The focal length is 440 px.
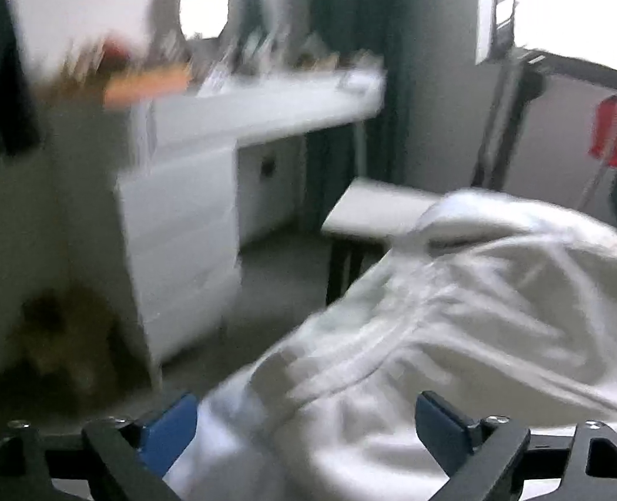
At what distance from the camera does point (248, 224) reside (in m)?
1.917

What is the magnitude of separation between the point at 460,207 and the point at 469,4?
1394 millimetres

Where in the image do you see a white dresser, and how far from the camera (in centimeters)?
[180,236], 106.4 centimeters

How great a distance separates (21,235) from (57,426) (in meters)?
0.531

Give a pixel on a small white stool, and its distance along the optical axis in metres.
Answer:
(380,212), 1.206 metres

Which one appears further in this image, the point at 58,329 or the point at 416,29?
the point at 416,29

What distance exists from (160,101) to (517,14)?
1.447 m

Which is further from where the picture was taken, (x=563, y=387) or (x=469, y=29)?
(x=469, y=29)

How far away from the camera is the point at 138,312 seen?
102.3 cm

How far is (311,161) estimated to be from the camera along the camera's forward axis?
1962mm

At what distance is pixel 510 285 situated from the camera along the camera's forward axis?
0.395 m

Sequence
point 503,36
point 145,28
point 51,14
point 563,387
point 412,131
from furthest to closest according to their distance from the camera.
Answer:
point 412,131
point 503,36
point 145,28
point 51,14
point 563,387

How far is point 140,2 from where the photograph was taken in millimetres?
1126

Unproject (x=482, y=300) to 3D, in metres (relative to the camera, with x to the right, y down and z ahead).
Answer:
(0.161, 0.044, 0.383)

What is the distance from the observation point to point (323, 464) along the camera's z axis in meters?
0.244

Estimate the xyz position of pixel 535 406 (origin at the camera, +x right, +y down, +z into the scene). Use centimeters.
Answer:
(17.1, 11.4, 28.4)

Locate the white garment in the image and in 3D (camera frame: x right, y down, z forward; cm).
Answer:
(480, 306), at (15.6, 4.9, 37.6)

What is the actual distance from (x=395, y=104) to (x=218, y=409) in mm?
1666

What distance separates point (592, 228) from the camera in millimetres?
528

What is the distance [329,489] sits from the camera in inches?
8.97
